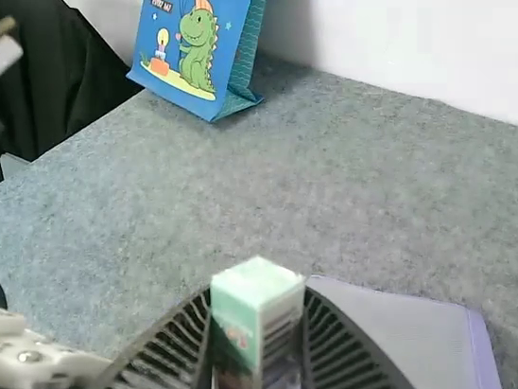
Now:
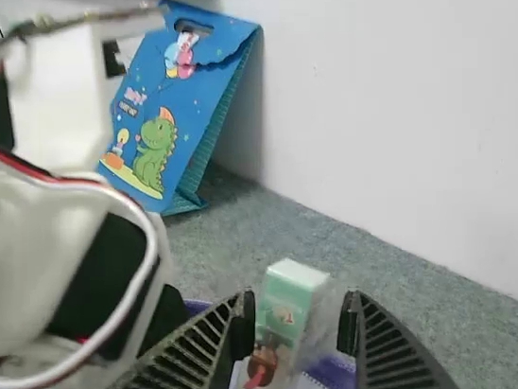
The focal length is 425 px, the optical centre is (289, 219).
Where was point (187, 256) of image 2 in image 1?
[250, 155]
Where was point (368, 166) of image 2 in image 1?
[439, 22]
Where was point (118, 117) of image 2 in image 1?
[154, 16]
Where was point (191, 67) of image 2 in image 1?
out of view
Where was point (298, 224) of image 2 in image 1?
[362, 106]
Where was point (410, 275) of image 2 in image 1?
[497, 145]
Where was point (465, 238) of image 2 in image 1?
out of view
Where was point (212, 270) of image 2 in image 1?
[277, 167]
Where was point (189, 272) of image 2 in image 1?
[254, 171]
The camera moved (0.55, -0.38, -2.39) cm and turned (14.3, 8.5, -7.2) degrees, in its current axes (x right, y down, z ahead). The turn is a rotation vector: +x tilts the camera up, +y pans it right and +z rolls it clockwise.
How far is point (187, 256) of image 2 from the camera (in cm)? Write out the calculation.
Match in image 1: (250, 155)
Lens distortion: small
Without the rotation = (250, 155) rotated by (-14.3, -8.5, 7.2) degrees = (187, 253)
Shift in y = 253 - 256 = -3 px, too small to triangulate
Estimated depth: about 49.4 cm
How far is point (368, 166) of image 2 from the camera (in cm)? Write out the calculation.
Match in image 1: (439, 22)
Lens distortion: small
Without the rotation = (439, 22) rotated by (-14.3, -8.5, 7.2) degrees = (377, 159)
Shift in x = 377 - 368 = 9 px, too small to triangulate
Estimated depth: about 50.2 cm
